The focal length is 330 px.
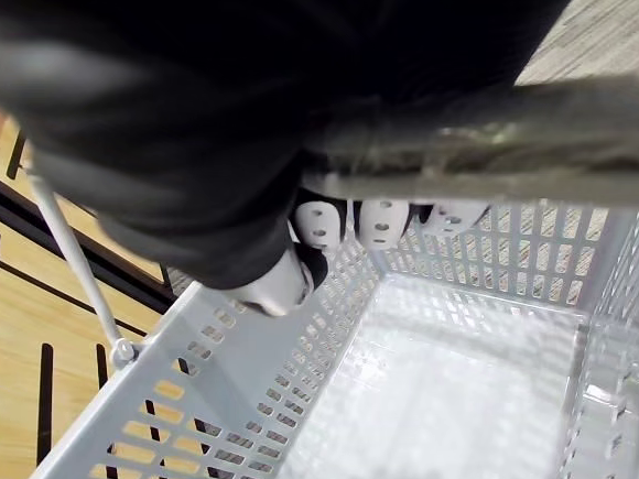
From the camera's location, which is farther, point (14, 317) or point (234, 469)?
point (14, 317)

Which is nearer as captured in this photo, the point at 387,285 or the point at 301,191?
the point at 301,191

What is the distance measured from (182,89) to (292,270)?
0.058 m

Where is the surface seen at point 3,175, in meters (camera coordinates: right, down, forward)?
(-0.697, -0.141, 0.730)

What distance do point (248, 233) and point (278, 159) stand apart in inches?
0.68

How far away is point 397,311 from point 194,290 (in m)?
0.219

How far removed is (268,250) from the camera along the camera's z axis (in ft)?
0.257

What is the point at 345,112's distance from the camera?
65 millimetres

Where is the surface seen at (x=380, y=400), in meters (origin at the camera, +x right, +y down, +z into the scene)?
(0.057, 0.150, 0.301)

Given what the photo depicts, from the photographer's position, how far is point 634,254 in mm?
173

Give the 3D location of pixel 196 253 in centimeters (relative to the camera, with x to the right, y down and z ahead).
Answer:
(-2.6, 0.3, 7.0)

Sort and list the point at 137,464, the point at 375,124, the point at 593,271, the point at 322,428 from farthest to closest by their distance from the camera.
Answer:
the point at 322,428 > the point at 593,271 > the point at 137,464 > the point at 375,124

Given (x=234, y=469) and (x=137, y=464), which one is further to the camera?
(x=234, y=469)

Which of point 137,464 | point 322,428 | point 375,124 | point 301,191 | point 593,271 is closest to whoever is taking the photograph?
point 375,124

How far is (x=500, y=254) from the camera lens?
273 mm

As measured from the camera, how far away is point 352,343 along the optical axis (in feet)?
1.126

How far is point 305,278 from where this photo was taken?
0.346 feet

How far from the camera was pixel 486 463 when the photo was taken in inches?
9.71

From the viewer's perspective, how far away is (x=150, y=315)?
87.6cm

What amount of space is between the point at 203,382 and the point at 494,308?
261 mm

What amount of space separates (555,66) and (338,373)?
1.102m

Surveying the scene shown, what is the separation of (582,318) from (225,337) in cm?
29.0

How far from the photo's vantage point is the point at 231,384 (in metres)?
0.236
